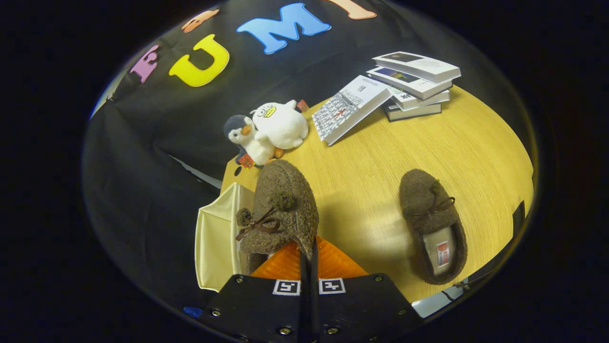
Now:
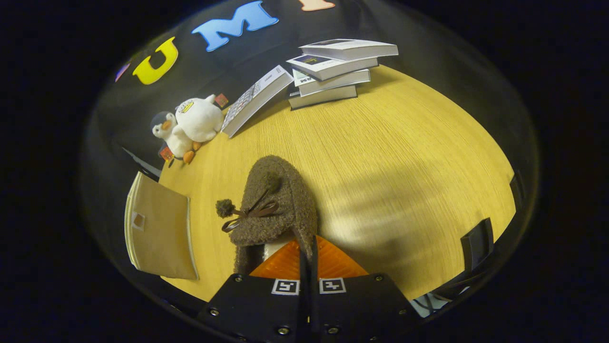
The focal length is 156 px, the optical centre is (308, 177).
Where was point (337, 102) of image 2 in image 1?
[427, 116]
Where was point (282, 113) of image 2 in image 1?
[382, 123]
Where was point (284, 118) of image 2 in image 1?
[386, 129]
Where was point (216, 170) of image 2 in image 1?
[324, 178]
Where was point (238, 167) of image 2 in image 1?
[356, 174]
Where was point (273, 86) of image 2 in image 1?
[376, 99]
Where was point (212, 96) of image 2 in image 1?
[293, 102]
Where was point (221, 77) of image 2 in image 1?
[286, 83]
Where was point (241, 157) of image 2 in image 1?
[356, 165]
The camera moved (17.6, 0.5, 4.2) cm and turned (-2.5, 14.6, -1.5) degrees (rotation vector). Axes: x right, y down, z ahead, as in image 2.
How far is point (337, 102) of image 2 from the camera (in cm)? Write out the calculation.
Same point in image 1: (427, 116)
Lens distortion: too large to triangulate
Depth by eye ~ 31.4 cm
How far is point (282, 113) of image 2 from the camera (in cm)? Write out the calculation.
Same point in image 1: (382, 123)
Lens distortion: too large to triangulate
Depth by eye ~ 35.8 cm
